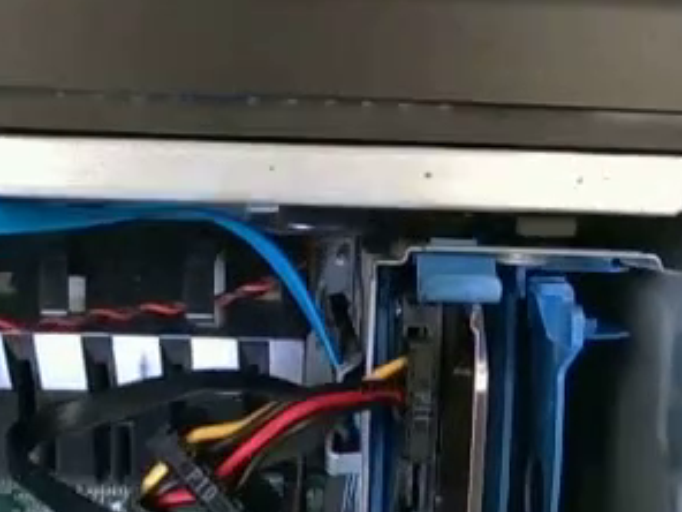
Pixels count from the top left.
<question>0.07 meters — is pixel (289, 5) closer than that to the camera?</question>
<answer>no</answer>
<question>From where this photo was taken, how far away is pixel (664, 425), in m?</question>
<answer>~0.211 meters</answer>
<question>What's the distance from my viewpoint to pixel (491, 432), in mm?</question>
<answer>~227 millimeters</answer>
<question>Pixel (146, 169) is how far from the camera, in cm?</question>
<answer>~16.6 centimeters</answer>
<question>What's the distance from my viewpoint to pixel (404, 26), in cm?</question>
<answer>~16.4 centimeters</answer>
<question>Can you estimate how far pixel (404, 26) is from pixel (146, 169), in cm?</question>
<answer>~5.3 centimeters</answer>
